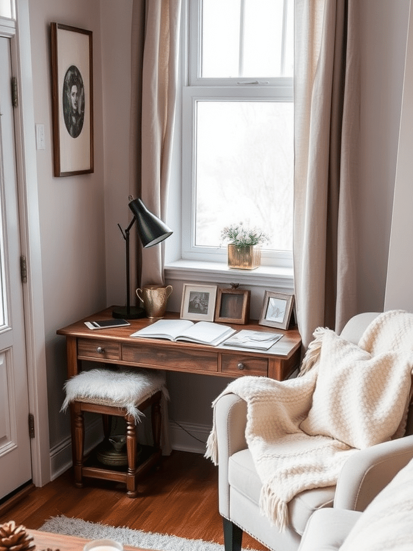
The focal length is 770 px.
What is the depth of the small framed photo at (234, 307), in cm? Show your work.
Edges: (230, 287), (230, 323)
Actual size ≈ 16.8 cm
Apparent size = 323 - 287 = 36 px
Depth = focal length · actual size / apparent size = 770 · 16.8 / 36 = 359.3 cm
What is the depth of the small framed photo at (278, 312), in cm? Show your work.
Edges: (280, 292), (273, 327)
Actual size ≈ 16.2 cm
Apparent size = √((280 - 273)² + (327 - 292)²) = 36 px
Depth = focal length · actual size / apparent size = 770 · 16.2 / 36 = 346.5 cm
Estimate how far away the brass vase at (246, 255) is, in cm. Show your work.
Edges: (227, 256), (260, 256)
Actual size ≈ 15.3 cm
Apparent size = 260 - 227 = 33 px
Depth = focal length · actual size / apparent size = 770 · 15.3 / 33 = 357.0 cm
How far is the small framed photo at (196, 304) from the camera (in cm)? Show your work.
Edges: (197, 284), (197, 321)
Actual size ≈ 17.4 cm
Apparent size = 321 - 284 = 37 px
Depth = focal length · actual size / apparent size = 770 · 17.4 / 37 = 362.1 cm
